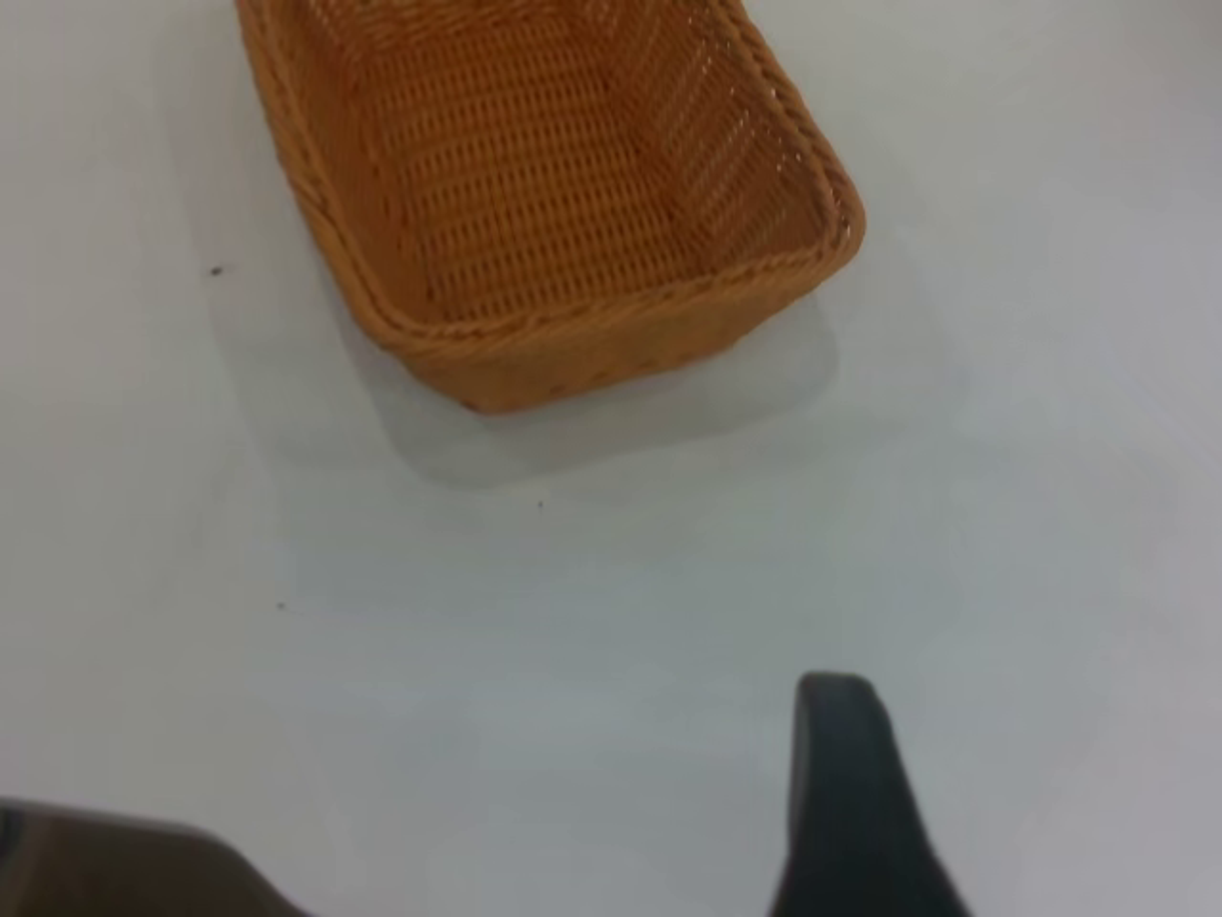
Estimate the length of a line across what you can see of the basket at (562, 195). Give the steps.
True span ~ 20.9 cm
Opposite edges: (302, 206), (862, 206)
Apparent span = 862 - 302 = 560 px
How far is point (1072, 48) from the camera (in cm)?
62.4
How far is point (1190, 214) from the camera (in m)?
0.568
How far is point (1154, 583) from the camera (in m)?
0.467
